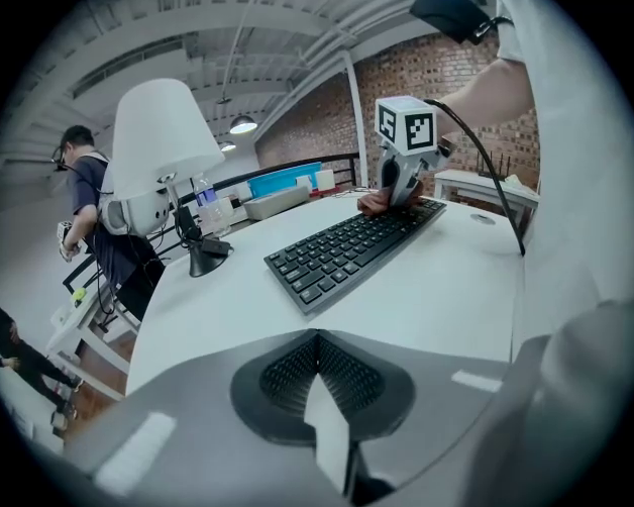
Question: What distance separates the spot at [286, 186] from the spot at [376, 202]? I need it in m.
Answer: 0.601 m.

Question: Give me the range from the camera to the spot at [300, 193]. I need it in m.
Answer: 0.589 m.

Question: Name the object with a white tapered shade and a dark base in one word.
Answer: Lamp

Question: Could you estimate how far the spot at [439, 259] is from the camera? I need it in m.
Answer: 0.185 m.

Question: Estimate depth: the keyboard at [345, 243]. I need it in m.
Answer: 0.227 m.

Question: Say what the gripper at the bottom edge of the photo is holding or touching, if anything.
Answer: The gripper at the bottom edge doesn't appear to be holding any object.

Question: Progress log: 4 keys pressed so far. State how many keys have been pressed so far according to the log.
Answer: 4 keys

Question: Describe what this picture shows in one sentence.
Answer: A wide-angle view shows a white table with a black keyboard and a white lamp, a hand-held device with a marker cube over the keyboard, and people standing in a room with a brick wall.

